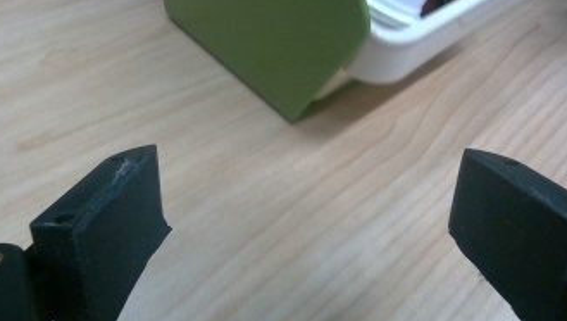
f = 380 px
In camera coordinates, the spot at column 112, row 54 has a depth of 207mm.
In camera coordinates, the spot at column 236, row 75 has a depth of 202mm.
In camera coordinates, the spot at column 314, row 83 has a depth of 150mm.
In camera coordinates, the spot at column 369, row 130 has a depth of 184mm.
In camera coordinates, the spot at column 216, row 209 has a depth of 151mm.
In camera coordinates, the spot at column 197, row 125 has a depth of 178mm.
